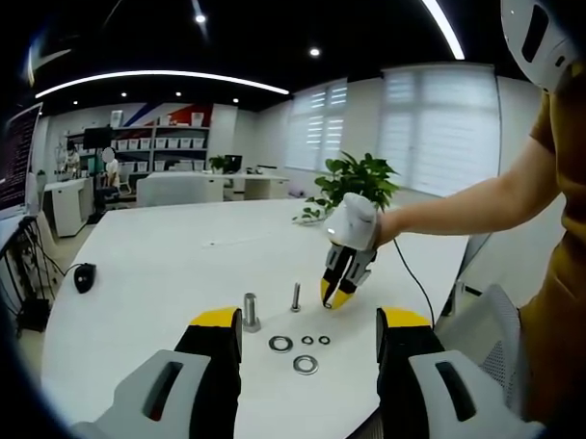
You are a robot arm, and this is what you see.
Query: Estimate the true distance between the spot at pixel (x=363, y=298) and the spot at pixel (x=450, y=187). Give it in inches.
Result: Just about 91.2 inches.
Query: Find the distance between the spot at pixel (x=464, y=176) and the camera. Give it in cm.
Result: Looks like 170.4 centimeters.
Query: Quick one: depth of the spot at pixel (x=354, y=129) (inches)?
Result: Estimated at 116.4 inches.
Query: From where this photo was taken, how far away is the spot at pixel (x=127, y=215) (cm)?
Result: That's 73.7 centimeters.
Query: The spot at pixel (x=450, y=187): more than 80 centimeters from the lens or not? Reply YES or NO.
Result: YES
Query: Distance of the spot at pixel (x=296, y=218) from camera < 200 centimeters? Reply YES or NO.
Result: YES
